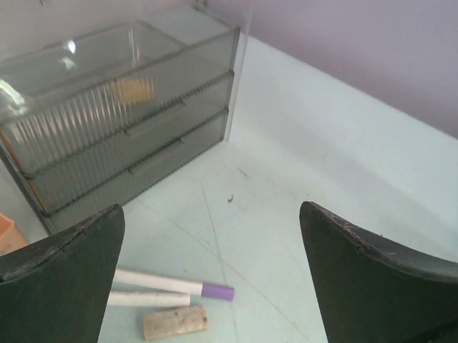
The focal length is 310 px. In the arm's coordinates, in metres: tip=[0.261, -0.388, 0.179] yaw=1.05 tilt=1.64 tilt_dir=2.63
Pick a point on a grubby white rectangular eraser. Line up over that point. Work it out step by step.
Grubby white rectangular eraser: at (177, 321)
Spot straight below the gripper: (191, 318)
Gap right in the image ≈ -0.012 m
Gap up in the image ≈ -0.003 m
Image right, in the arm's axes = (cos(yaw), sin(yaw)) = (cos(1.05), sin(1.05)) = (0.498, 0.867)
Image up, in the arm's axes = (-sin(yaw), cos(yaw)) = (-0.867, 0.498)
Move = gap right * image right + gap up * image up = -0.012 * (0.498, 0.867) + (-0.003) * (-0.867, 0.498) = (-0.003, -0.012) m
Target = tip + move = (0.261, -0.388) + (-0.003, -0.012) = (0.258, -0.400) m
Length of the move = sqrt((-0.003)^2 + (-0.012)^2) = 0.012 m
Lined up before the move (within 0.02 m)? 0.012 < 0.02, so yes
